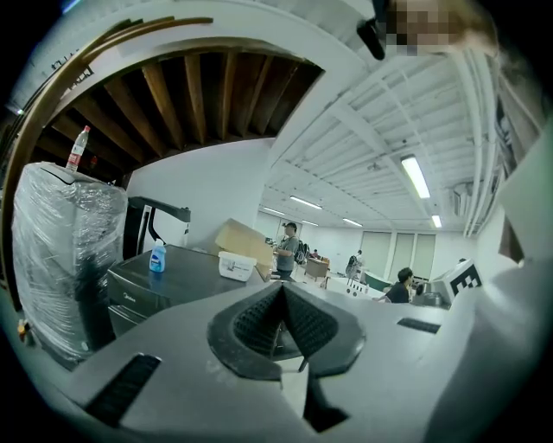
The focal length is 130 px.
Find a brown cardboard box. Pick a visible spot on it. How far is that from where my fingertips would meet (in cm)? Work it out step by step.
Where the fingertips would meet: pixel (287, 278), depth ≈ 11.0 cm
Brown cardboard box: pixel (235, 237), depth ≈ 114.6 cm
Ahead = object depth - fingertip depth = 114.6 - 11.0 = 103.6 cm
Right of the fingertips ≈ -40.4 cm
Down from the fingertips ≈ 11.4 cm
Distance = √(ahead² + right² + down²) = √(103.6² + (-40.4)² + 11.4²) = 111.8 cm
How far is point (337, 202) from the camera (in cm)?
389.5
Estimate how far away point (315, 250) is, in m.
5.715
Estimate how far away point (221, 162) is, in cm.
157.5
